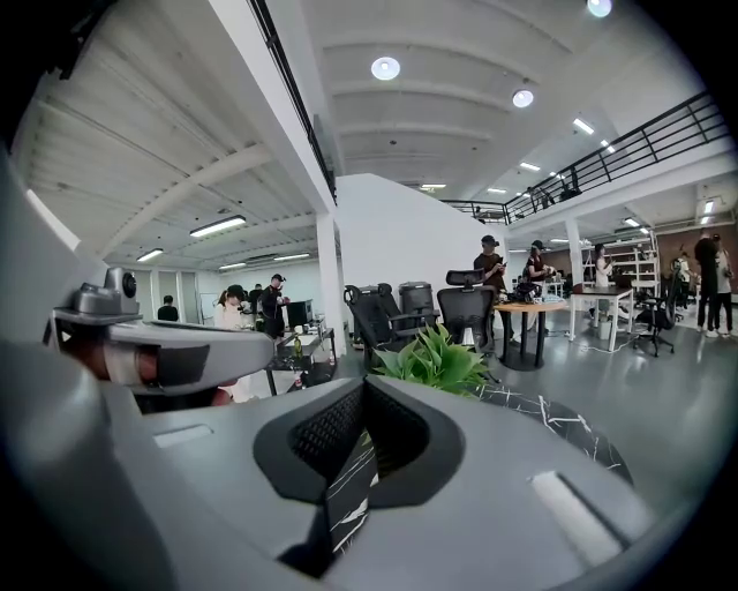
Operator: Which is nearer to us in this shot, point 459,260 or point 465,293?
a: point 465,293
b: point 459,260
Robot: a: point 465,293
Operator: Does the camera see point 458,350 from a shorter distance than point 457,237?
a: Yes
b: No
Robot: a: Yes
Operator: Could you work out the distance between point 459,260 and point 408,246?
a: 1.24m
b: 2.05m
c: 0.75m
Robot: a: 1.24m
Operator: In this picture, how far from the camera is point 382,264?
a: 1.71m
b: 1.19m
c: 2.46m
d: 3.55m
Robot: d: 3.55m
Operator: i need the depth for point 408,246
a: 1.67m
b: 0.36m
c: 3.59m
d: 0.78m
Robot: c: 3.59m
